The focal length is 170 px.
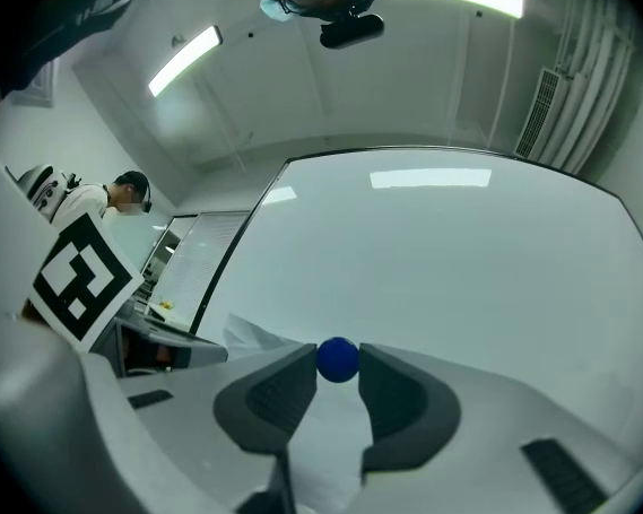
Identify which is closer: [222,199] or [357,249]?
[357,249]

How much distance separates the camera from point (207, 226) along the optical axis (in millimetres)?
1934

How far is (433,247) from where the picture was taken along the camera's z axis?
0.191 metres

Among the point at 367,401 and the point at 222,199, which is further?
the point at 222,199

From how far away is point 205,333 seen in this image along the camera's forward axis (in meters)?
0.230

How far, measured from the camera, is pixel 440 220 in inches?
8.20

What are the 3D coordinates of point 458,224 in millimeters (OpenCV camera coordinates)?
(192, -48, 195)

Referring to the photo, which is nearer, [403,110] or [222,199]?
[403,110]

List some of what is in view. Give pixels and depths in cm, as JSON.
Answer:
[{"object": "round blue magnet", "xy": [338, 360], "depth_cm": 9.7}]

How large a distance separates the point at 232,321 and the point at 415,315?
0.795 ft

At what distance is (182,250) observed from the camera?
6.073 feet

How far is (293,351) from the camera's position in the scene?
0.092m

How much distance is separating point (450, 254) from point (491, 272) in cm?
5.6

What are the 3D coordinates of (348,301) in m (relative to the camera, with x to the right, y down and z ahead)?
(0.031, 0.052, 0.193)

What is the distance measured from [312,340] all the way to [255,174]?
275.3 cm

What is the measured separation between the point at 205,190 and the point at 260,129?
1.491 meters

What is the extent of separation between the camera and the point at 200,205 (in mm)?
2289

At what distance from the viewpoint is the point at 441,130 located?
126.1 centimetres
